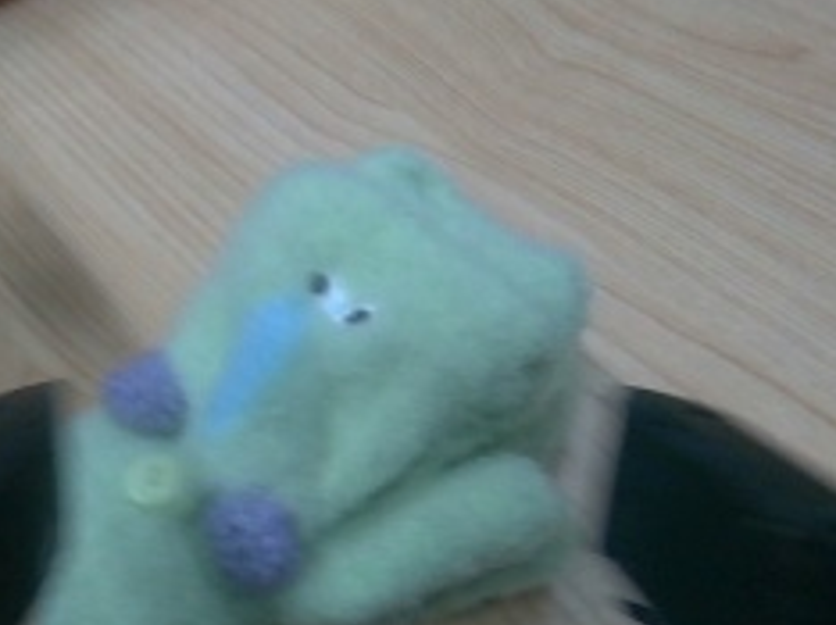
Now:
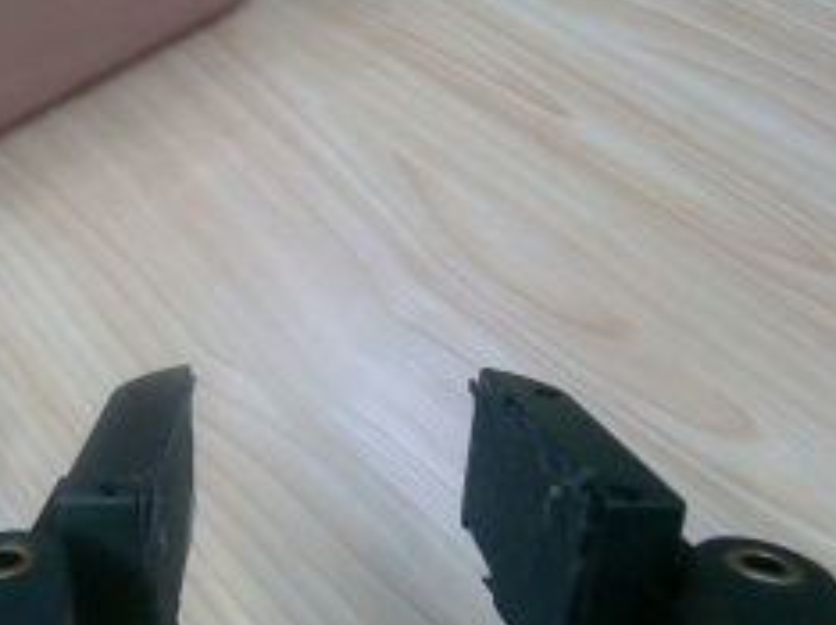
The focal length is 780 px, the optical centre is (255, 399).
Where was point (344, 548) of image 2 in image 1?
hidden
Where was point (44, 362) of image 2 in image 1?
[193, 117]
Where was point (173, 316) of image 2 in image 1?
[321, 72]
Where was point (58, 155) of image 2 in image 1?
out of view
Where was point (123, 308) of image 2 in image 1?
[268, 70]
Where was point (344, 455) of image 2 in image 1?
[517, 173]
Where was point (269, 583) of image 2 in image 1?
hidden
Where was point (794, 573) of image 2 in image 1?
on the gripper
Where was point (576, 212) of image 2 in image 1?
out of view
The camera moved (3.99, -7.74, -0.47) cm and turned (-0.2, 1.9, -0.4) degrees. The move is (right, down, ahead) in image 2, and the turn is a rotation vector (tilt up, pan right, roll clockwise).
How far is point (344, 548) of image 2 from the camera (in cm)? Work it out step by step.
Same point in image 1: hidden, so can't triangulate
Depth by eye: about 20.4 cm
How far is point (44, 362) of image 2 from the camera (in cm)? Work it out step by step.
Same point in image 1: (193, 117)
Lens distortion: small
With the camera's turn undone = (193, 117) rotated by (0.2, -1.9, 0.4) degrees = (169, 113)
Parallax in y = 113 - 362 = -249 px
Pixels from centre = 113 - 399 = -286 px
Depth = (focal length * move down - pixels from centre * move ahead) / parallax = (780 * (-7.74) - (-286) * (-0.47)) / (-249) = (-6037.2 - 134.42) / (-249) = -6171.62 / (-249) = 24.8 cm
